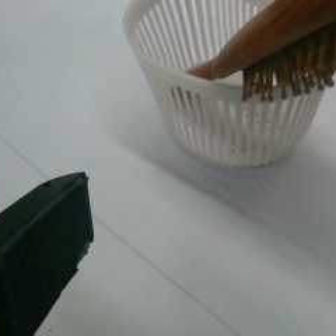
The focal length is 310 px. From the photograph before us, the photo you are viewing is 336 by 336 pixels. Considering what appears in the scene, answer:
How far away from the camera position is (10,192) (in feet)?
0.90

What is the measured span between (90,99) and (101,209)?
0.12 m

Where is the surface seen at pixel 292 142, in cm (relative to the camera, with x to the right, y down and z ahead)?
(9.0, -1.9, 21.1)

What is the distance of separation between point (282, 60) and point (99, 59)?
0.846 feet

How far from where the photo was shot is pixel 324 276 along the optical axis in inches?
7.23

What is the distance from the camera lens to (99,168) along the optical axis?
26.6 centimetres

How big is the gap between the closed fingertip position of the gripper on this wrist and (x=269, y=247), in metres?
0.11

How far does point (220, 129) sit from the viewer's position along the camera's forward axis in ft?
0.64

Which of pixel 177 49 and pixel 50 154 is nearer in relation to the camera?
pixel 177 49

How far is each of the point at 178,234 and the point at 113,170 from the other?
0.08 meters

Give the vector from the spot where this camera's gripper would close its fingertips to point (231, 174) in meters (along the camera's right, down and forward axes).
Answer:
(0.025, -0.001, 0.125)

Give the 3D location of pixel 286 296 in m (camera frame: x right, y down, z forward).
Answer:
(0.075, 0.081, 0.184)

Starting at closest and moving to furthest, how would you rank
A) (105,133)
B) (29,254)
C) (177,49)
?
(29,254)
(177,49)
(105,133)

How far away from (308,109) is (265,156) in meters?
0.05

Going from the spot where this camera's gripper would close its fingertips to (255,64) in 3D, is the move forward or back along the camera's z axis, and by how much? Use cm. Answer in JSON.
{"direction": "forward", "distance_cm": 2.3}

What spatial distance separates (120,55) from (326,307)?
0.984 ft

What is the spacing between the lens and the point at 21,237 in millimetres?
65

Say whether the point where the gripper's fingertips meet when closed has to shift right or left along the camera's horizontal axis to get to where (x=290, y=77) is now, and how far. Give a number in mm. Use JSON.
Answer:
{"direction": "right", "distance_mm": 26}

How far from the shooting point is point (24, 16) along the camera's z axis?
411 millimetres

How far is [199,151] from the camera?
23.6cm

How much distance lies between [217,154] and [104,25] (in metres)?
0.24

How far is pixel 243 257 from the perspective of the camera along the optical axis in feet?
0.66

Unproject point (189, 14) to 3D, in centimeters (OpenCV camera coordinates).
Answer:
(1.8, -12.2, 24.1)

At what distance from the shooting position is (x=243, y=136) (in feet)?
0.64

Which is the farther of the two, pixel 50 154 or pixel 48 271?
pixel 50 154

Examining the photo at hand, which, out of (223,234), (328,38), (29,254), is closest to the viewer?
(29,254)
